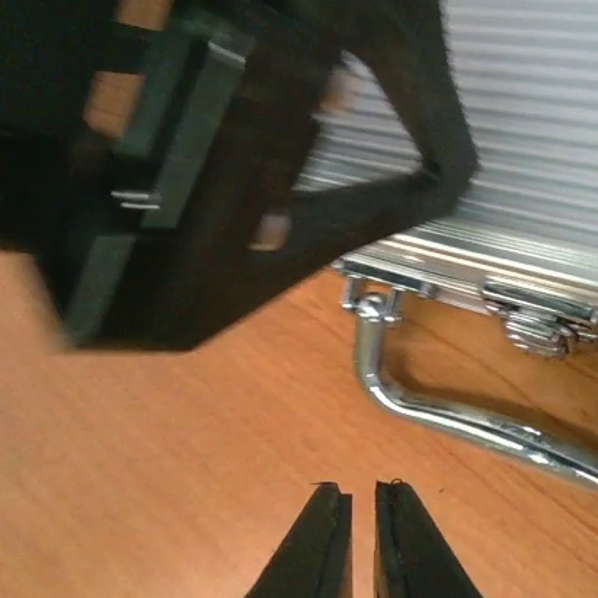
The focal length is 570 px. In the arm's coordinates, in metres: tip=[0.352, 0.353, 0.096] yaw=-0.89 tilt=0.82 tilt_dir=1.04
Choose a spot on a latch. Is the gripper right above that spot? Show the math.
Latch: pixel (550, 326)
Spot straight below the gripper: (465, 503)
Offset right in the image: about 0.031 m
Offset up in the image: about 0.041 m
Image right, in the arm's axes = (cos(yaw), sin(yaw)) = (cos(-0.89), sin(-0.89)) = (0.629, -0.777)
Image up, in the arm's axes = (-sin(yaw), cos(yaw)) = (0.777, 0.629)
Move = offset right * image right + offset up * image up = 0.031 * (0.629, -0.777) + 0.041 * (0.777, 0.629) = (0.051, 0.002) m
Target = tip + move = (0.352, 0.353) + (0.051, 0.002) = (0.403, 0.355) m
Distance to move = sqrt(0.051^2 + 0.002^2) = 0.051 m
Lined up (within 0.02 m)? 0.051 >= 0.02, so no
